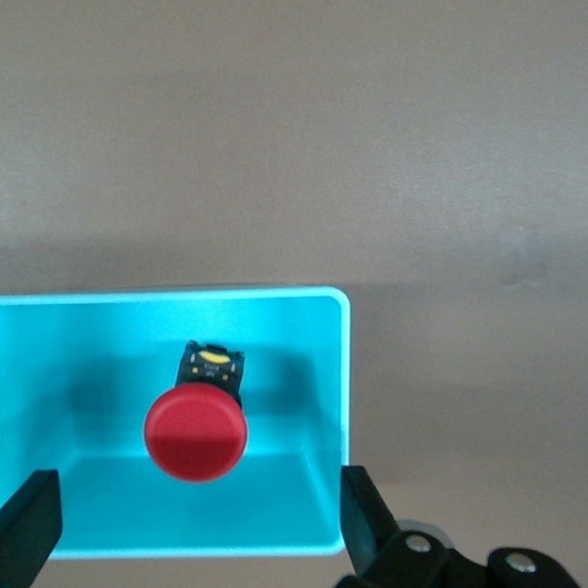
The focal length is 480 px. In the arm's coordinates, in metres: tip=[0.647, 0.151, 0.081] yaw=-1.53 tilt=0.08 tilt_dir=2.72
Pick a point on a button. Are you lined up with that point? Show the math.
Button: pixel (194, 433)
Where the gripper would land: (206, 461)
Offset right in the picture ≈ -0.005 m
Offset up in the picture ≈ 0.012 m
Picture right, in the arm's axes = (cos(yaw), sin(yaw)) = (cos(-1.53), sin(-1.53)) = (0.041, -0.999)
Picture up, in the arm's axes = (-sin(yaw), cos(yaw)) = (0.999, 0.041)
Move = offset right * picture right + offset up * picture up = -0.005 * (0.041, -0.999) + 0.012 * (0.999, 0.041) = (0.012, 0.005) m
Goal = tip + move = (0.647, 0.151) + (0.012, 0.005) = (0.659, 0.156) m
Distance to move = sqrt(0.012^2 + 0.005^2) = 0.013 m
Lined up (within 0.02 m)? 0.013 < 0.02, so yes
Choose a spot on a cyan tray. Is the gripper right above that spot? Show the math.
Cyan tray: pixel (21, 368)
Where the gripper would land: (206, 461)
Offset right in the picture ≈ -0.081 m
Offset up in the picture ≈ 0.028 m
Picture right, in the arm's axes = (cos(yaw), sin(yaw)) = (cos(-1.53), sin(-1.53)) = (0.041, -0.999)
Picture up, in the arm's axes = (-sin(yaw), cos(yaw)) = (0.999, 0.041)
Move = offset right * picture right + offset up * picture up = -0.081 * (0.041, -0.999) + 0.028 * (0.999, 0.041) = (0.025, 0.082) m
Goal = tip + move = (0.647, 0.151) + (0.025, 0.082) = (0.672, 0.233) m
Distance to move = sqrt(0.025^2 + 0.082^2) = 0.086 m
Lined up (within 0.02 m)? 0.086 >= 0.02, so no
